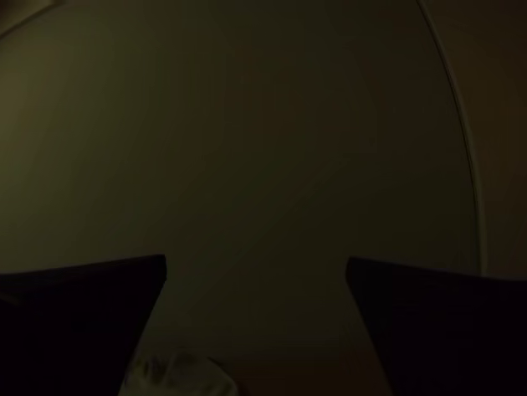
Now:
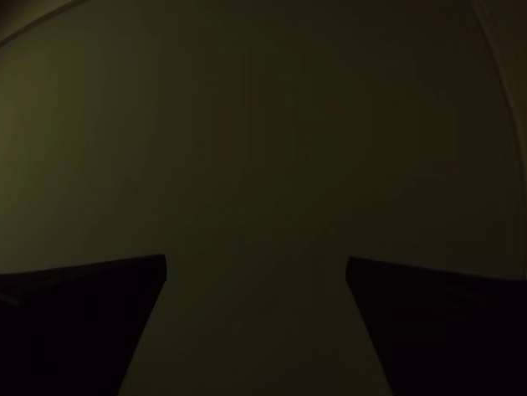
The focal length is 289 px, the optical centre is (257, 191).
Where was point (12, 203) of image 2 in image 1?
[26, 156]
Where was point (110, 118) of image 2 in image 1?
[116, 75]
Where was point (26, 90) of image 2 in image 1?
[36, 65]
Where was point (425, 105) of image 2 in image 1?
[358, 47]
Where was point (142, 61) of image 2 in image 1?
[139, 33]
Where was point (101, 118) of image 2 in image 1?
[108, 76]
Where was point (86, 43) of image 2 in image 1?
[90, 24]
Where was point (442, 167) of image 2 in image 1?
[375, 88]
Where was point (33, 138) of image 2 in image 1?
[46, 100]
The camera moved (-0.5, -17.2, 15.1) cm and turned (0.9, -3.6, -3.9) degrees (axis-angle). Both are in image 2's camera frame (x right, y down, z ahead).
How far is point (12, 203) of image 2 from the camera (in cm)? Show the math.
Same point in image 1: (26, 156)
Lens distortion: too large to triangulate
Estimated depth ≈ 54.7 cm
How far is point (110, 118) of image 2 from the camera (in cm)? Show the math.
Same point in image 1: (116, 75)
Lens distortion: too large to triangulate
Estimated depth ≈ 54.5 cm
